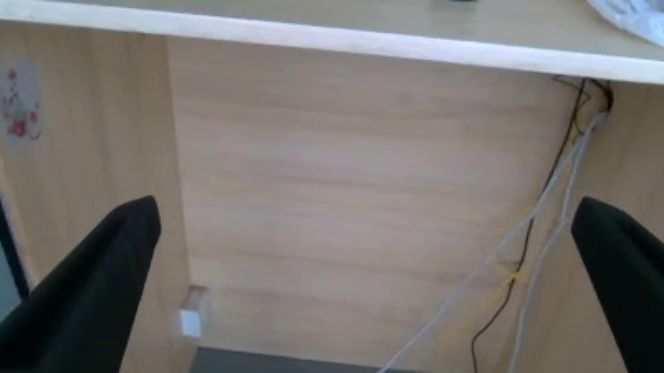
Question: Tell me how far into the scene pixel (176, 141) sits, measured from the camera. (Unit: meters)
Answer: 0.96

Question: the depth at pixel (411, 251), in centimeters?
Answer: 104

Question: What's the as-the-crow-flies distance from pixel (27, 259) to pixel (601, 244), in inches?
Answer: 23

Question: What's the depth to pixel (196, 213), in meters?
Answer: 1.04

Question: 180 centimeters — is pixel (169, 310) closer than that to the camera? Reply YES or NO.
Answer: YES

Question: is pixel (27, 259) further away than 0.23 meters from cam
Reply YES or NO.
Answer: YES

